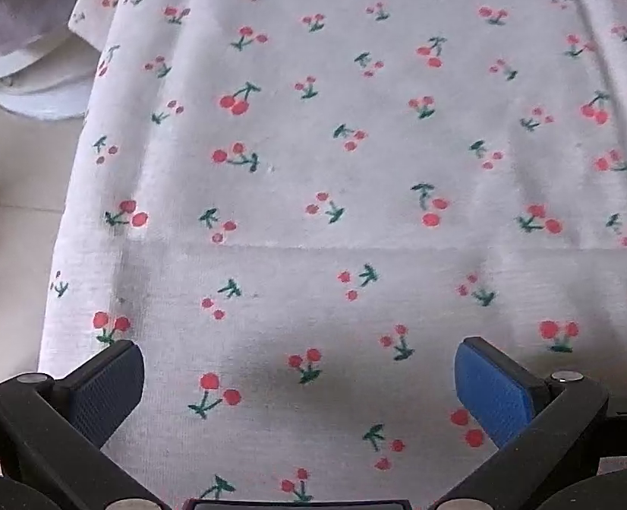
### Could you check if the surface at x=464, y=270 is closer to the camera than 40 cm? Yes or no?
Yes

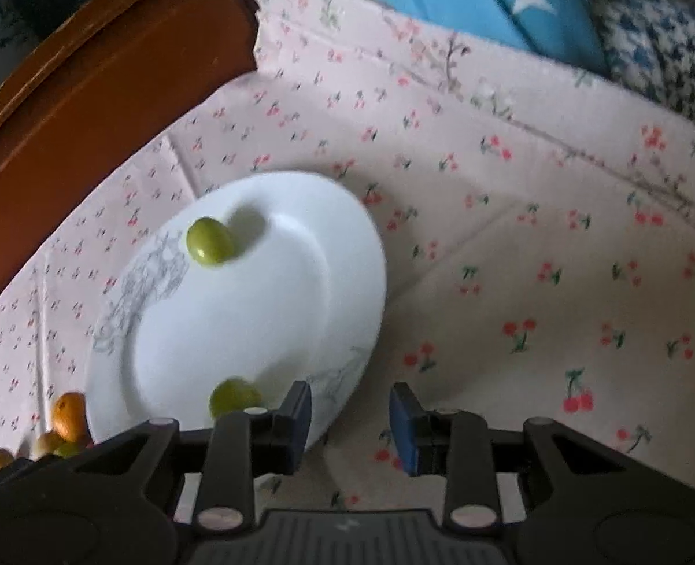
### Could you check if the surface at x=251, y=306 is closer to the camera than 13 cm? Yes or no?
No

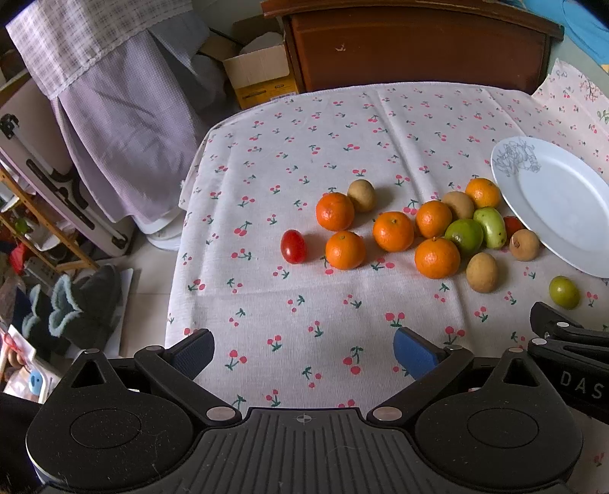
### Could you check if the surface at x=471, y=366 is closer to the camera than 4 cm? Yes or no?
No

